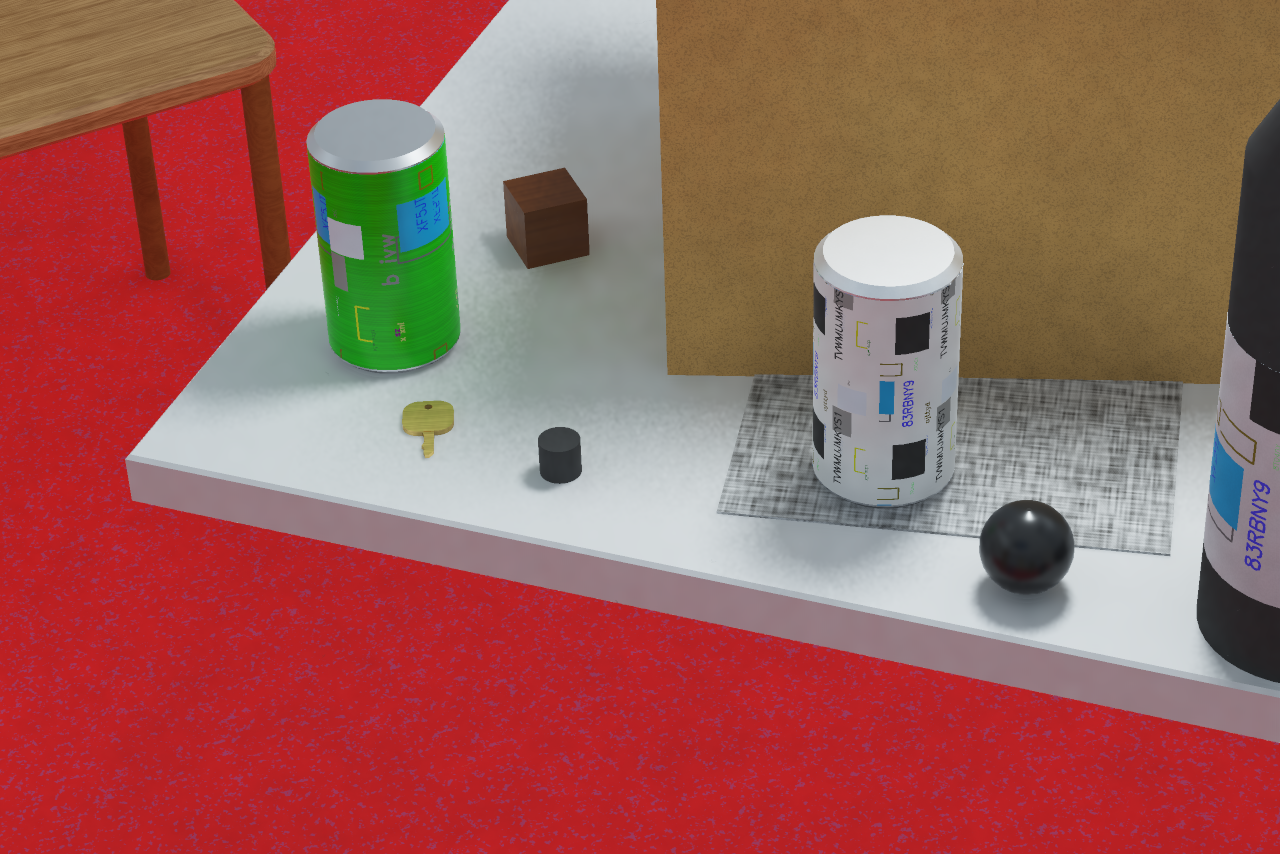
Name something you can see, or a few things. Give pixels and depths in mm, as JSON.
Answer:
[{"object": "can", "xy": [385, 235], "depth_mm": 1383}, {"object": "ball", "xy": [1026, 547], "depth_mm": 1255}]

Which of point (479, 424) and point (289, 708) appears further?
point (289, 708)

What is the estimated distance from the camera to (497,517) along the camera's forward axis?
1.34 metres

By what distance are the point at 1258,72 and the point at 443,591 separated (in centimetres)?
158.8

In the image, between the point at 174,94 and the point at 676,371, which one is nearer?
the point at 676,371

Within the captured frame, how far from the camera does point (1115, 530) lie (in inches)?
51.78

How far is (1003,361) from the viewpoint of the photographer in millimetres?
1408

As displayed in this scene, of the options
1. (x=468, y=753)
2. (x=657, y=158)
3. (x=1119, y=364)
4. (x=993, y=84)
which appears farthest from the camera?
(x=468, y=753)

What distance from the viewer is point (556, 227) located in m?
1.50

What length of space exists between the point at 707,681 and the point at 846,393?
139.7 centimetres

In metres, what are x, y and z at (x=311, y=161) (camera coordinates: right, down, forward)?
(-0.156, -0.126, 1.380)

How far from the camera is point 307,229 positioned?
3324 millimetres

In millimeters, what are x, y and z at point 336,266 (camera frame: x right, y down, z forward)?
(-146, -77, 1403)

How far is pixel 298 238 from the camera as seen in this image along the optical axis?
3.31m

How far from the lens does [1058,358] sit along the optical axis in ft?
4.61

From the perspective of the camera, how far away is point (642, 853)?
249.4 cm

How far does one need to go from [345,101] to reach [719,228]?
2242 millimetres

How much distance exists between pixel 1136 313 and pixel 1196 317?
0.03 metres
